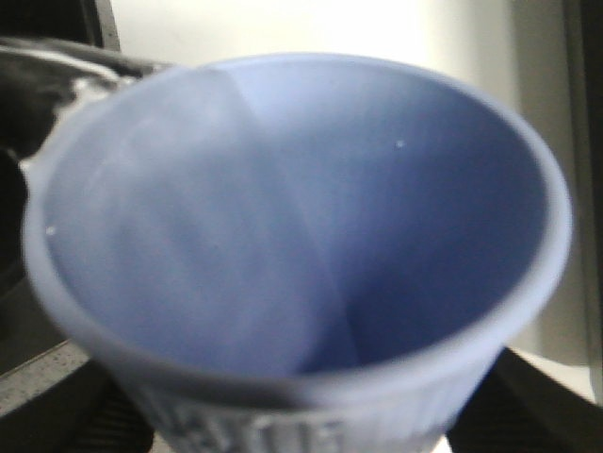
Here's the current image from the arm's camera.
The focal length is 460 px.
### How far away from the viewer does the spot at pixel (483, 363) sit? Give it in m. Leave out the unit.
0.070

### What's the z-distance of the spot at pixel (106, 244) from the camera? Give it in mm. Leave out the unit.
92

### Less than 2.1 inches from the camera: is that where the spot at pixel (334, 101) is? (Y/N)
N.

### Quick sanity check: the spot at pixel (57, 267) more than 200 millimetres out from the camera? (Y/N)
N.

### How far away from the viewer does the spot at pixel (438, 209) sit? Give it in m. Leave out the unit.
0.113

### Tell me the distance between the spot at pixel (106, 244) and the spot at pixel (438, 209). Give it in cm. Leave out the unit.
7.5

